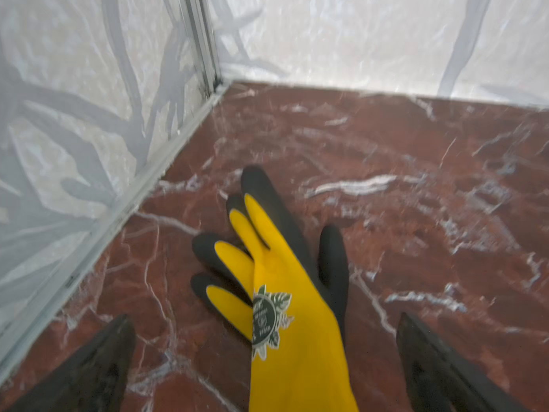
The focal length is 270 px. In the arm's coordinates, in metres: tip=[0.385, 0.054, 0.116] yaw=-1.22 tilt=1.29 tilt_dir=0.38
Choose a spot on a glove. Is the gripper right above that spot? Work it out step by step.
Glove: at (280, 297)
Spot straight below the gripper: (272, 383)
Offset right in the picture ≈ 0.007 m
Offset up in the picture ≈ 0.039 m
Picture right, in the arm's axes = (cos(yaw), sin(yaw)) = (cos(-1.22), sin(-1.22)) = (0.344, -0.939)
Picture up, in the arm's axes = (-sin(yaw), cos(yaw)) = (0.939, 0.344)
Move = offset right × picture right + offset up × picture up = 0.007 × (0.344, -0.939) + 0.039 × (0.939, 0.344) = (0.039, 0.007) m
Target = tip + move = (0.385, 0.054) + (0.039, 0.007) = (0.424, 0.061) m
Distance to move = √(0.039² + 0.007²) = 0.040 m
Lined up (within 0.02 m)? 0.040 ≥ 0.02, so no
